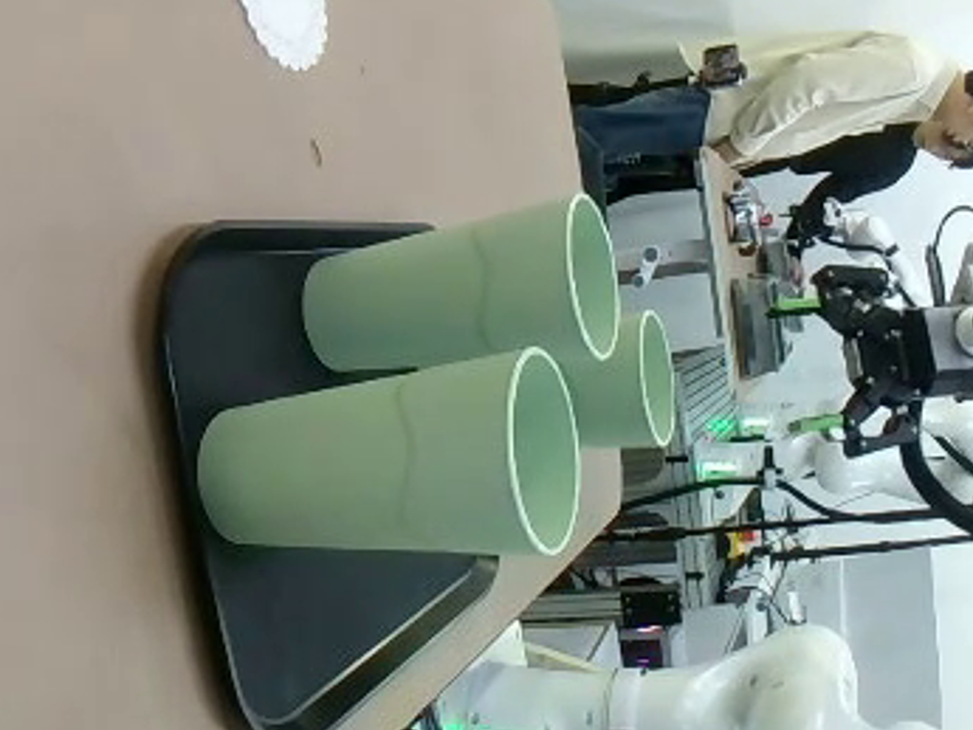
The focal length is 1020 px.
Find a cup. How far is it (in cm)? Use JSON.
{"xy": [525, 277], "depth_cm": 47.7}
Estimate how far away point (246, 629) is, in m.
0.48
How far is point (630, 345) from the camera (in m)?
0.55
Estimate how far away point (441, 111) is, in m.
0.81
